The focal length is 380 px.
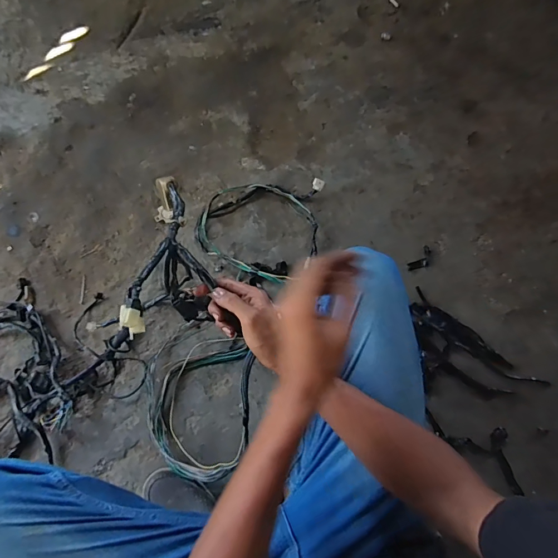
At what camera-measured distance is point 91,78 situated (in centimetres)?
103.6

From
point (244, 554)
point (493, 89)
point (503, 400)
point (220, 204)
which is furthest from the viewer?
point (493, 89)

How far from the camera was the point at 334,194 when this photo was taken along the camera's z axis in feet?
3.128

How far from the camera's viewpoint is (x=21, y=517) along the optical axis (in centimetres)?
40.9

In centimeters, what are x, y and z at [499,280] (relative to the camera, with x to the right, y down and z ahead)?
(52.2, 0.3, 89.6)

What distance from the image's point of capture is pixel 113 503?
468 mm

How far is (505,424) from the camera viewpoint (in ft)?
2.564

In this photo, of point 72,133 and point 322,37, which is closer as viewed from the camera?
point 72,133

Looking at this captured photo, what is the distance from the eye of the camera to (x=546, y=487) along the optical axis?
2.450ft

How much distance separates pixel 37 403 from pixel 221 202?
58.2 cm

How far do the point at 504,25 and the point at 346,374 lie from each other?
1.327 metres

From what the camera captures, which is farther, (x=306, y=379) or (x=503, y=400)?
(x=503, y=400)

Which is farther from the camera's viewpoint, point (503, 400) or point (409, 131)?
point (409, 131)

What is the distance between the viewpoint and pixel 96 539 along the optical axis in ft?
1.410

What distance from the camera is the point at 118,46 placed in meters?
1.072

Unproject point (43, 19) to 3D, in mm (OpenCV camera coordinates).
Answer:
(-674, -741, 1080)

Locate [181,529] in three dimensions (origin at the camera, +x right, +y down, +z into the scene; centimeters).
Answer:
(-12.5, 32.2, 48.5)

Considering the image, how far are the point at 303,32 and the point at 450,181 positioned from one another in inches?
24.58

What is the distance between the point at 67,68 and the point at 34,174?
32.7 cm

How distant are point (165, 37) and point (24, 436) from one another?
3.537 feet

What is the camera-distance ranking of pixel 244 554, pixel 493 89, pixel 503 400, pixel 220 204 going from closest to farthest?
1. pixel 244 554
2. pixel 503 400
3. pixel 220 204
4. pixel 493 89

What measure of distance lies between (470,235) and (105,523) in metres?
0.919

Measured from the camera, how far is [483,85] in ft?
3.483
